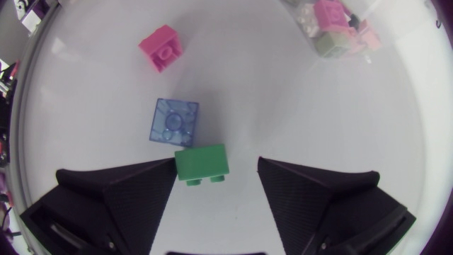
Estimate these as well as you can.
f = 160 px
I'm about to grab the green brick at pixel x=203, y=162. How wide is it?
Around 0.7 inches across.

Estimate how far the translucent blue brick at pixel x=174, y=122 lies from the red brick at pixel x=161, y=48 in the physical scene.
Roughly 2.6 inches.

